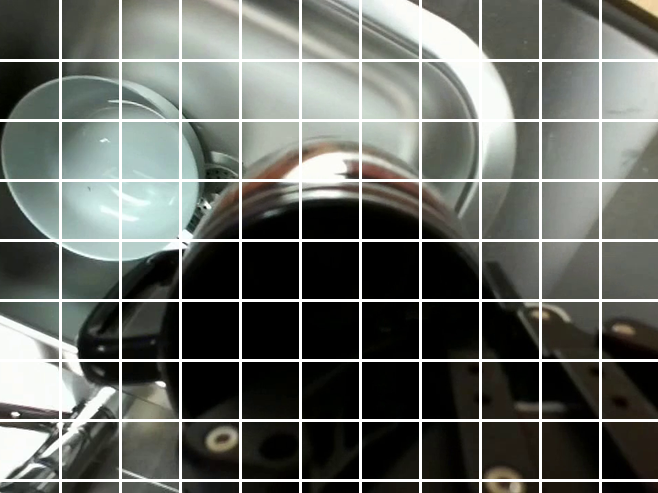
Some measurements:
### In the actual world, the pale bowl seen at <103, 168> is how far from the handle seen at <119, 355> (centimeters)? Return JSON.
{"value_cm": 44.8}

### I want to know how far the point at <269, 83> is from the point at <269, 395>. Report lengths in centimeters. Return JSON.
{"value_cm": 44.8}

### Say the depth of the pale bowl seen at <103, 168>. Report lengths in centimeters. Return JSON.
{"value_cm": 54.7}

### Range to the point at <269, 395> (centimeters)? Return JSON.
{"value_cm": 9.6}

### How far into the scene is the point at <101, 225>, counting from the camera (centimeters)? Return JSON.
{"value_cm": 55.5}

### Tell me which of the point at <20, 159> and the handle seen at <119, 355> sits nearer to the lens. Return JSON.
{"value": "handle seen at <119, 355>"}

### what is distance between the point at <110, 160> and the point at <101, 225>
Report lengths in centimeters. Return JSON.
{"value_cm": 7.0}

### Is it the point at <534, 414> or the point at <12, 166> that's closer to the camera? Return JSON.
{"value": "point at <534, 414>"}

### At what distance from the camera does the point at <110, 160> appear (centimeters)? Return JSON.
{"value_cm": 54.3}

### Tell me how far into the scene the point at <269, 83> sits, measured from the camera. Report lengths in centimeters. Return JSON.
{"value_cm": 50.1}

